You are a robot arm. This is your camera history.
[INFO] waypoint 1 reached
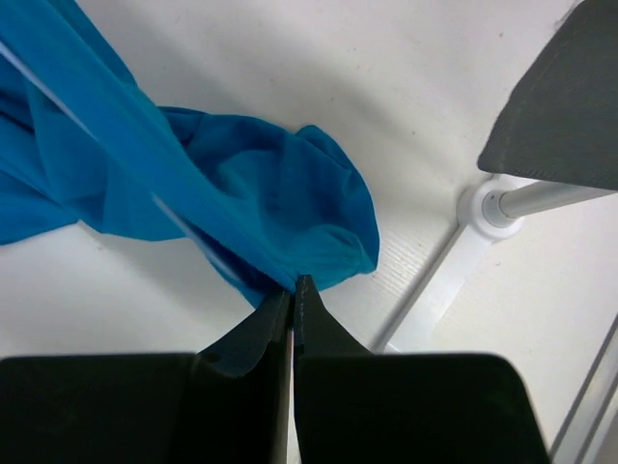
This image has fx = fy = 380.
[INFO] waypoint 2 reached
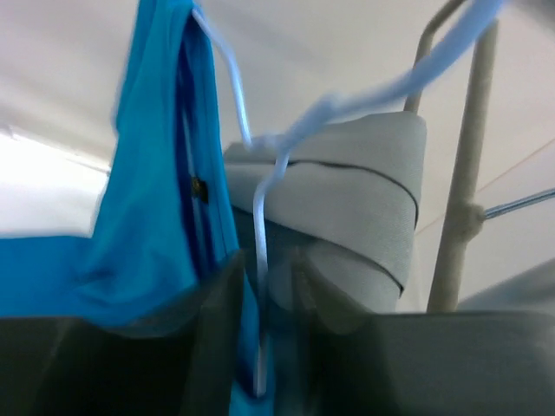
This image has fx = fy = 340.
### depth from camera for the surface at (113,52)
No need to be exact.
50 cm

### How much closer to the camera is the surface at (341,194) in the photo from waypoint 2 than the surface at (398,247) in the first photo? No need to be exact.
20 cm

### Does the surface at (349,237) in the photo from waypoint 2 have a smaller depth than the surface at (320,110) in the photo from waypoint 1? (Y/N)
Y

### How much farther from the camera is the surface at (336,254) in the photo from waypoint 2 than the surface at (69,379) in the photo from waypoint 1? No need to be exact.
12 cm

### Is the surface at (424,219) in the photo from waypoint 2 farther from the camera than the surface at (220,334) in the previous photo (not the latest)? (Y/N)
Y

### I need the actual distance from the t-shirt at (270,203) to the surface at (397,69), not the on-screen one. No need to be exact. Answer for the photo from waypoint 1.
19 cm

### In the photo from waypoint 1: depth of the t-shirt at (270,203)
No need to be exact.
33 cm

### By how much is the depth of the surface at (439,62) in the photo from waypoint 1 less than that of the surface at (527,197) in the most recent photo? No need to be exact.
8 cm

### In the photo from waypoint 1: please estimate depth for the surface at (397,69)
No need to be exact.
38 cm

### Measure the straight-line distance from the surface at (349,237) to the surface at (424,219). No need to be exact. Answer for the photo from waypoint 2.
55 cm

